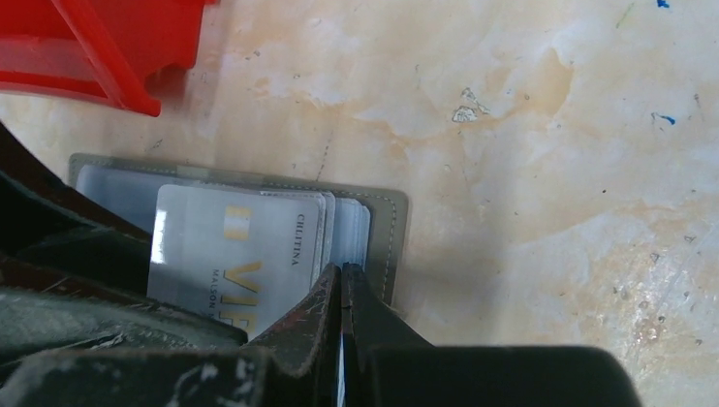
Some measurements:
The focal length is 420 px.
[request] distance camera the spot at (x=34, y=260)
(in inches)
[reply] 5.0 inches
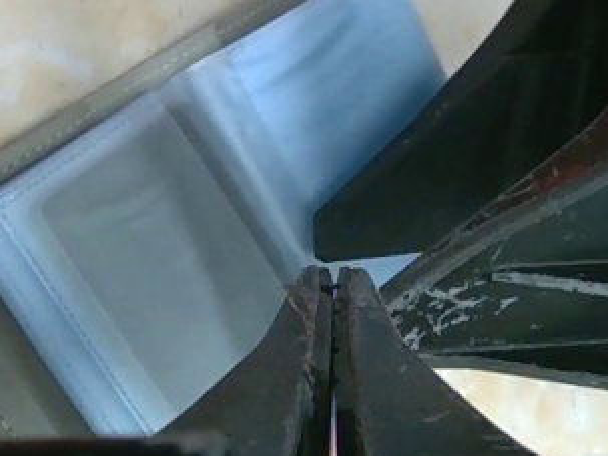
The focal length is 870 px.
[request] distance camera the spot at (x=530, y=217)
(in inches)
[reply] 6.7 inches
